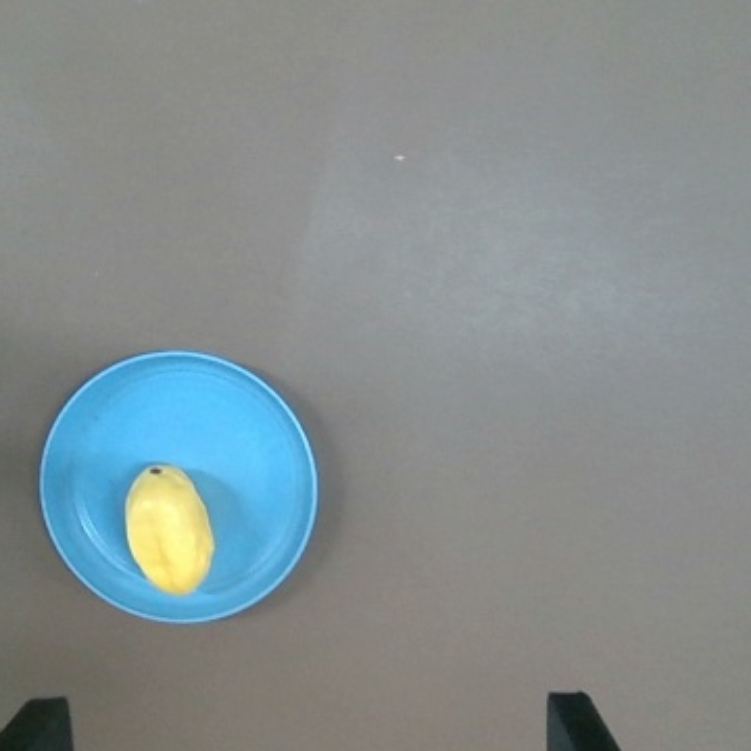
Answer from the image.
Prompt: In this image, is the plate at pixel <188, 412> narrower than 10 cm?
Response: no

Prompt: What's the z-distance of the plate at pixel <188, 412> from the camera (cm)? Reply in plain English.
Response: Looks like 58.5 cm.

